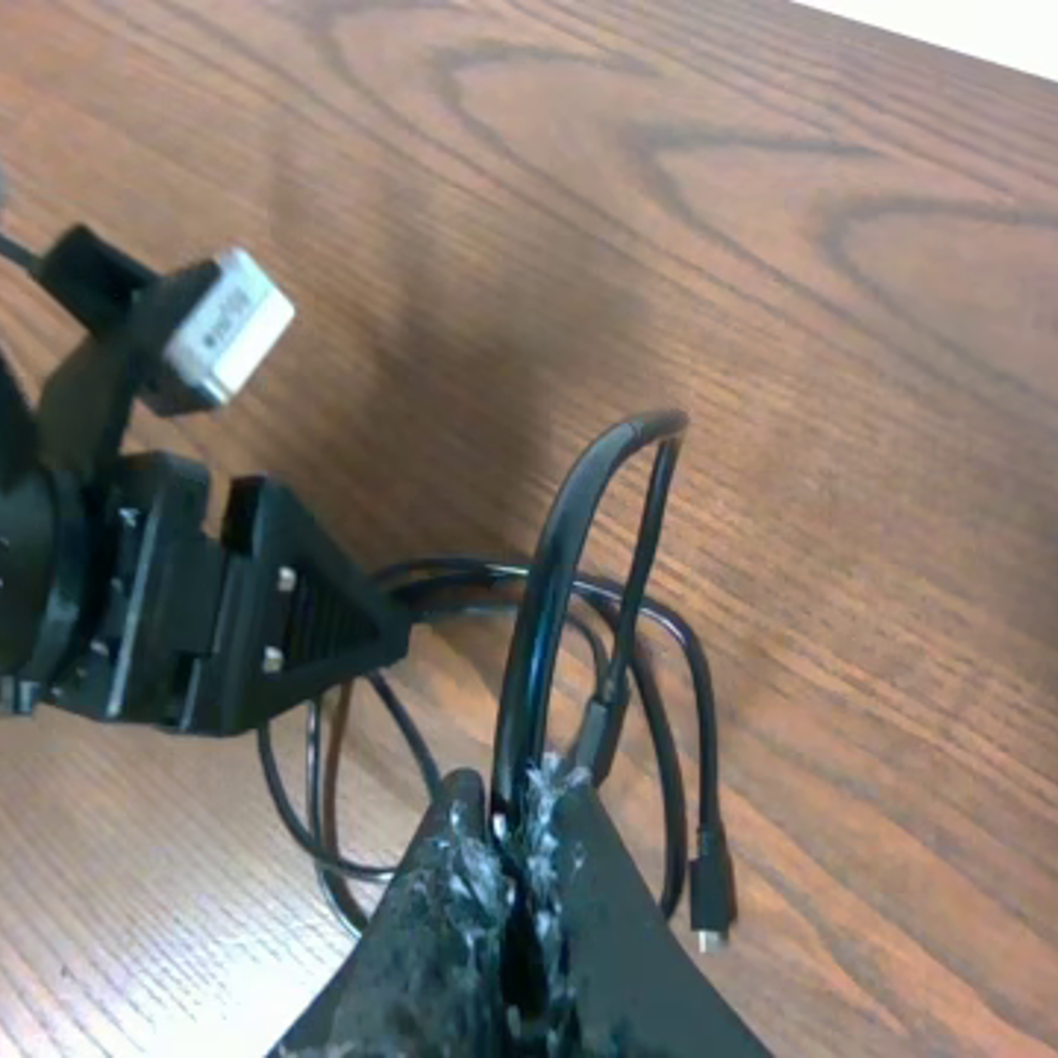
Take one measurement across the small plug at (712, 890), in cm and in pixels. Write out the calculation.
Physical size ~ 3.6 cm
Opposite edges: (709, 827), (715, 950)
Size in pixels = sqrt((715 - 709)**2 + (950 - 827)**2) = 123 px
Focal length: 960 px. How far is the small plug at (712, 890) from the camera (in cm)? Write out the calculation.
Depth = focal length * physical size / size in pixels = 960 * 3.6 / 123 = 28.1 cm
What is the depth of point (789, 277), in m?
0.375
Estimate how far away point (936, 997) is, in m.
0.274
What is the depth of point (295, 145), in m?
0.457
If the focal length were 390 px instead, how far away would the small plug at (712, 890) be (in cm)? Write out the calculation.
Depth = focal length * physical size / size in pixels = 390 * 3.6 / 123 = 11.4 cm
